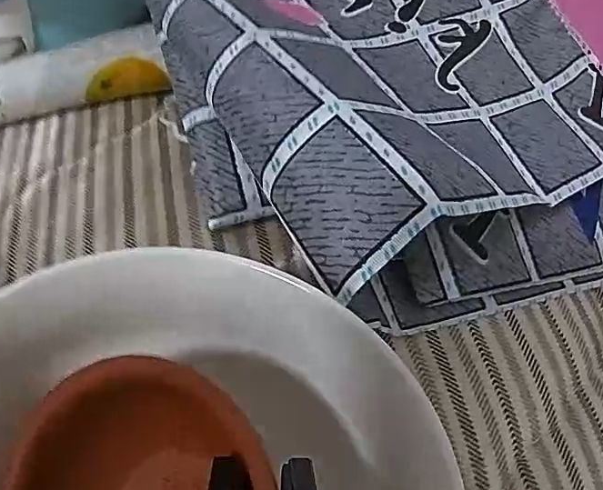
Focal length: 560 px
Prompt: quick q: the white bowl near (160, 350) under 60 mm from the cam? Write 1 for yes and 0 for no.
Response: 0

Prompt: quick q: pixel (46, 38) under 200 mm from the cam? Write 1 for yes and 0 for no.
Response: 0

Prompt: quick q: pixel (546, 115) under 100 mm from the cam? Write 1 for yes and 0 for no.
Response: 0

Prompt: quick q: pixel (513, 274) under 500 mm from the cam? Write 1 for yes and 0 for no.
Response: 1

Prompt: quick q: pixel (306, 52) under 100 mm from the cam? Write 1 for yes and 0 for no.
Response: 0

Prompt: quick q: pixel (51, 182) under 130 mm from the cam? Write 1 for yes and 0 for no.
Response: 0

